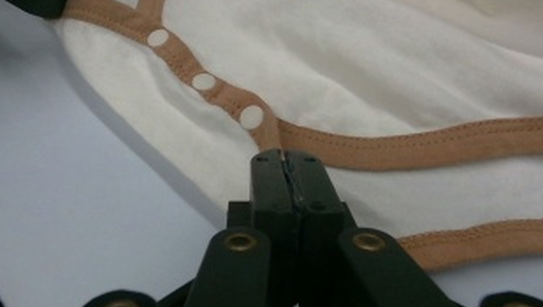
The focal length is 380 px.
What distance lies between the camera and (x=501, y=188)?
115mm

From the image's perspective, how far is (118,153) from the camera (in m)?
0.145

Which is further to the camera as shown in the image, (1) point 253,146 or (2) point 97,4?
(2) point 97,4

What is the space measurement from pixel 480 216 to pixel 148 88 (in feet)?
0.420

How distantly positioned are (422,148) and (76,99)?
138 millimetres

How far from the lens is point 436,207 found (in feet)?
0.372

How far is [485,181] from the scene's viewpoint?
0.385ft

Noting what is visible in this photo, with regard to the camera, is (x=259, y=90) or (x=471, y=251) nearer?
(x=471, y=251)

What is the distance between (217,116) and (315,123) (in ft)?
0.118

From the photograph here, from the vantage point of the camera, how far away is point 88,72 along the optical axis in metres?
0.164

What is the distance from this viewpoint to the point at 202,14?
17.6 cm

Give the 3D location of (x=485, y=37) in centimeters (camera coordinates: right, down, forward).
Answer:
(8.8, -4.8, 16.2)

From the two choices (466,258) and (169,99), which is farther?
(169,99)

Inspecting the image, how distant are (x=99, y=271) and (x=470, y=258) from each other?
11.1 centimetres

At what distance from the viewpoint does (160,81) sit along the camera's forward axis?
0.158 metres

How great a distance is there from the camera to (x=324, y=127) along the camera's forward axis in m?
0.136

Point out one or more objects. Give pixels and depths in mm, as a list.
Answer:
- snaps (204,81): 151 mm

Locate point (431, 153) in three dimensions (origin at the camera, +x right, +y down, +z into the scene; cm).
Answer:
(5.0, 0.0, 12.2)
